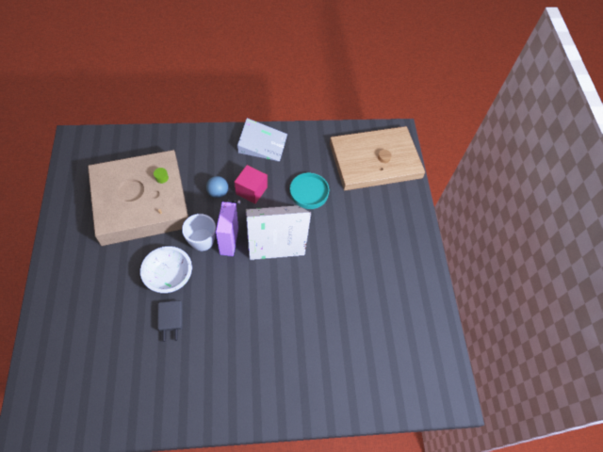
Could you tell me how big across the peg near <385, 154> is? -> 2.5 cm
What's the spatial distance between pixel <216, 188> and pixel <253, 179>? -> 7.0 cm
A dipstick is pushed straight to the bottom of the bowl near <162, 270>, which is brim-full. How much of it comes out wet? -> 2.0 cm
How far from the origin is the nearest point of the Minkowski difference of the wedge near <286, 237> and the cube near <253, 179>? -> 1.0 cm
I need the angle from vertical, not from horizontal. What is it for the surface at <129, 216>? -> 90 degrees
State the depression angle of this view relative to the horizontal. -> 61 degrees
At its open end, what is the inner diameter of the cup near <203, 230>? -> 5.1 cm
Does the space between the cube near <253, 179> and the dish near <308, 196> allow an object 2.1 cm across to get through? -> yes
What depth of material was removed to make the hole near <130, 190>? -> 0.8 cm
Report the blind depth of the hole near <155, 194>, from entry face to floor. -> 0.6 cm
